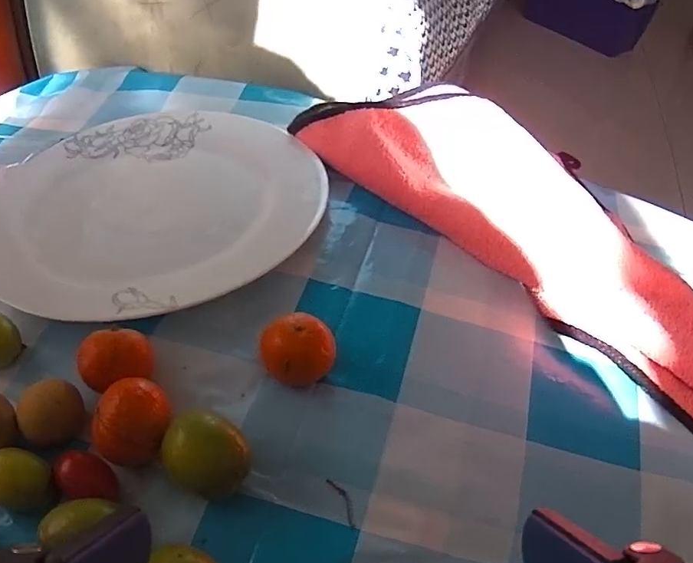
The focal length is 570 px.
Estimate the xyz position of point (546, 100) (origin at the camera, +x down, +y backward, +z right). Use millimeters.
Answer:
(-426, -1209, 450)

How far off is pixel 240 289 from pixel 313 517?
0.118 m

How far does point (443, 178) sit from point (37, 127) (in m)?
0.314

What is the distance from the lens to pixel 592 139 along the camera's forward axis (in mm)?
1111

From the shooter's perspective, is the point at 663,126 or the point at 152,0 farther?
the point at 663,126

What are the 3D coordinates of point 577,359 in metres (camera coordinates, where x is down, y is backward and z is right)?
(0.034, -0.257, 0.111)

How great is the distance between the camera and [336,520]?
19.1cm

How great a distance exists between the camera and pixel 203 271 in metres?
0.264

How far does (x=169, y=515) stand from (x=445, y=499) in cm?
10.4

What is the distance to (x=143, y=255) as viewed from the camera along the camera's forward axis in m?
0.281

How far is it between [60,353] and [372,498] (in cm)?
15.4

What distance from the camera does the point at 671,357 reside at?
9.27 inches

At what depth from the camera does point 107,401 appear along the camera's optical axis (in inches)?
7.47

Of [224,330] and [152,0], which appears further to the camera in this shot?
[152,0]

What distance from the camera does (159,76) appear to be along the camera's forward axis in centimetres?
43.7

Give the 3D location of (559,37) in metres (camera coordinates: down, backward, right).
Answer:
(-0.773, -1.560, 0.645)

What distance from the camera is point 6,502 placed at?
172mm

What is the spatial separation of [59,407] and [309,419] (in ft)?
0.328

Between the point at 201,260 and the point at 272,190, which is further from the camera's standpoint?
the point at 272,190

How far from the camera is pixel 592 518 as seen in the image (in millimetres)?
198

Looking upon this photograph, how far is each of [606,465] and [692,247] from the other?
201 mm

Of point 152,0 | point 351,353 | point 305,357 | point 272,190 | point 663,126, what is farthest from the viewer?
point 663,126

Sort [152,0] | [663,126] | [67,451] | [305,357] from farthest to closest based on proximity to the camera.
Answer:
1. [663,126]
2. [152,0]
3. [305,357]
4. [67,451]
